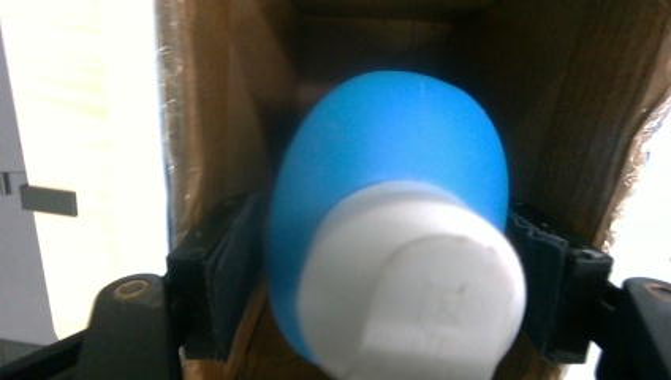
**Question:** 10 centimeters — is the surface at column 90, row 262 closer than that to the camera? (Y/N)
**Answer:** N

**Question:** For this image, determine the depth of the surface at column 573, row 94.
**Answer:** ~8.7 centimeters

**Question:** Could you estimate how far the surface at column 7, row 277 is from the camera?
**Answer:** ~30.6 centimeters

